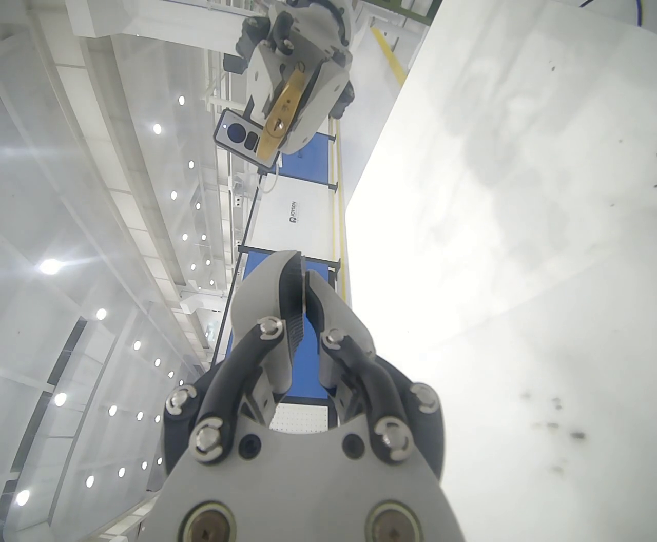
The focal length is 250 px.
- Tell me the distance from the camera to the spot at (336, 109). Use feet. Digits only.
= 0.6
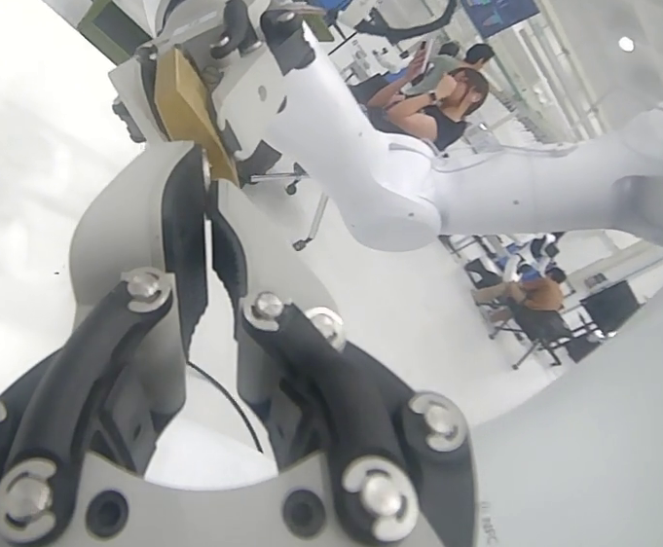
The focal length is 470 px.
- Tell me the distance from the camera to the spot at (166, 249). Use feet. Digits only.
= 0.3
